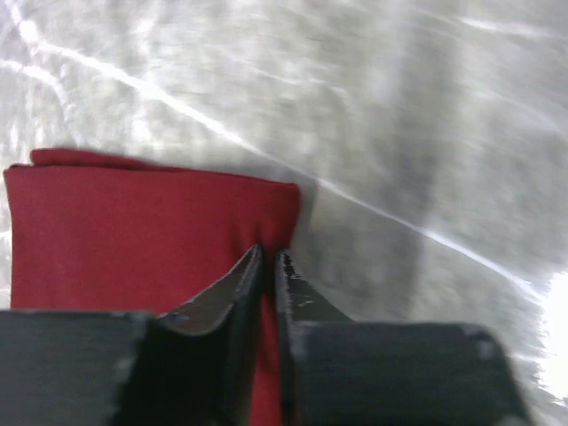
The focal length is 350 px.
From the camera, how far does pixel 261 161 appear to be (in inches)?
6.47

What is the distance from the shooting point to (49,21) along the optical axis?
23.6cm

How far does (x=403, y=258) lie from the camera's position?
13.7cm

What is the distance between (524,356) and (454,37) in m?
0.12

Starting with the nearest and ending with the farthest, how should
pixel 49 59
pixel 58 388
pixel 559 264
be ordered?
pixel 58 388, pixel 559 264, pixel 49 59

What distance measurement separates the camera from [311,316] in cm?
7.8

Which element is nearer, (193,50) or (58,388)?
(58,388)

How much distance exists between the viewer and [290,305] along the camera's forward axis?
0.279 feet

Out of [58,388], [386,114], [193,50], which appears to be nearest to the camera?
[58,388]

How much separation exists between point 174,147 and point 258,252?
8.8 centimetres

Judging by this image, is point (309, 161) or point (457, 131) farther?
point (309, 161)

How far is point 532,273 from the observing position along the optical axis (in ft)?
0.39

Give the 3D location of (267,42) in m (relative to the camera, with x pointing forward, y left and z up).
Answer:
(0.160, 0.007, 0.080)

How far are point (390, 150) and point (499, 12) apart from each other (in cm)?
5.8

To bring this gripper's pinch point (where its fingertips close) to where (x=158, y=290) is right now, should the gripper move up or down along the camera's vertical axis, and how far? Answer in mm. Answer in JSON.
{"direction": "down", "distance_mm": 24}

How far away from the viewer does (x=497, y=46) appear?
11.9cm

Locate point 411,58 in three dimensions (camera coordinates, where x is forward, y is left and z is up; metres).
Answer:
(0.132, -0.049, 0.060)

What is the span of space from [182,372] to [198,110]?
6.13 inches

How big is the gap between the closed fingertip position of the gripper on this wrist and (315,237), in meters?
0.02

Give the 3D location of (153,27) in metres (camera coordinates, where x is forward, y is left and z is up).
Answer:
(0.193, 0.073, 0.105)

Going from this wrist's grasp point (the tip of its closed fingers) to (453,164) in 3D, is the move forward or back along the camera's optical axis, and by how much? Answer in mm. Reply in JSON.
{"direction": "back", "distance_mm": 22}

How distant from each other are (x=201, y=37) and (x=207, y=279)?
12.4cm

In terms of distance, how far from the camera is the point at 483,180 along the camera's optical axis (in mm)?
123

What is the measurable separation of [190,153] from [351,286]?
106 millimetres

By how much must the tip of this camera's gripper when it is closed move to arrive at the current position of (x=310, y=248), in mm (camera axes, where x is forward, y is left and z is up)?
(6, -18, 3)

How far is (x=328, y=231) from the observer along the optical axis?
0.495 feet

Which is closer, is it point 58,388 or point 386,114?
point 58,388
